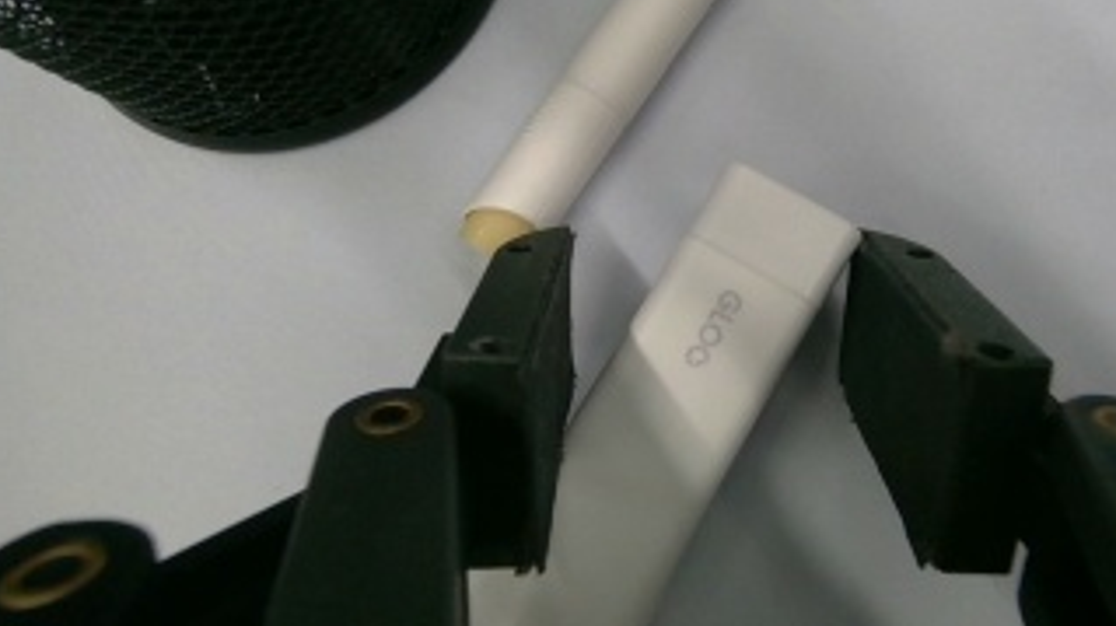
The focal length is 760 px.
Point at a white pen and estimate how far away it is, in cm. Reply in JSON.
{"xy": [578, 124], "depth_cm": 11.1}
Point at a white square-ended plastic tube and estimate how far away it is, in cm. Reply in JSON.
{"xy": [680, 393], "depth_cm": 9.2}
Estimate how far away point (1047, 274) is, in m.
0.11
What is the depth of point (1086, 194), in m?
0.11
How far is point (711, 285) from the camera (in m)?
0.09
